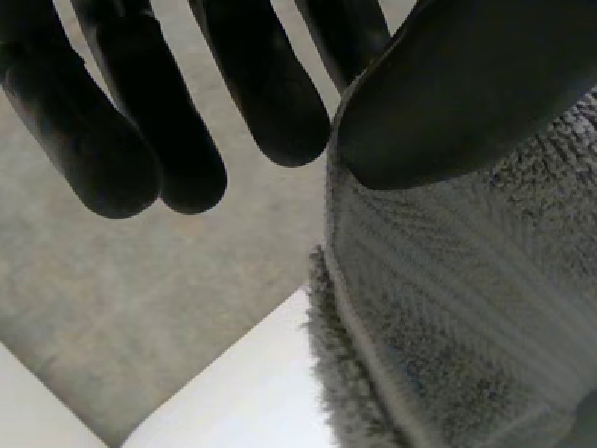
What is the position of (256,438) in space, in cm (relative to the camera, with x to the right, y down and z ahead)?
(-3.6, 18.5, 51.8)

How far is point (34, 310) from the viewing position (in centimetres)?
71.4

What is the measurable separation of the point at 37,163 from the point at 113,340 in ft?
0.77

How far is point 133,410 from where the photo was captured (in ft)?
2.49

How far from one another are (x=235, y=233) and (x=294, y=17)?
27.2 centimetres

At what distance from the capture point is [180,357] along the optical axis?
0.76 meters

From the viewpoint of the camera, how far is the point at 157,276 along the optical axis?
0.74 m

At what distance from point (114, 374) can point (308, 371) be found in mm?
309

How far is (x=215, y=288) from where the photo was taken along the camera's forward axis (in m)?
0.75

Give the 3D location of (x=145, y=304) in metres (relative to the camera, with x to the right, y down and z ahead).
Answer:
(-0.190, 0.099, 0.739)

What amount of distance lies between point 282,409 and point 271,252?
26.3 cm

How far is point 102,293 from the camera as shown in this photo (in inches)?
28.61

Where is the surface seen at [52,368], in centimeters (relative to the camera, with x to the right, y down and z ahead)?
(-30.3, 17.7, 73.0)

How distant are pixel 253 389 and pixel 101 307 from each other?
24.1 cm

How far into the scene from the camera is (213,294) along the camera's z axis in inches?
29.69

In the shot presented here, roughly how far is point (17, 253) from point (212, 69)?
31.8 cm

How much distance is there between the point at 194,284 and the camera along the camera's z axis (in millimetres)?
747

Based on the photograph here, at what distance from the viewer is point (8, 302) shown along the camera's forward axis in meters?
0.71
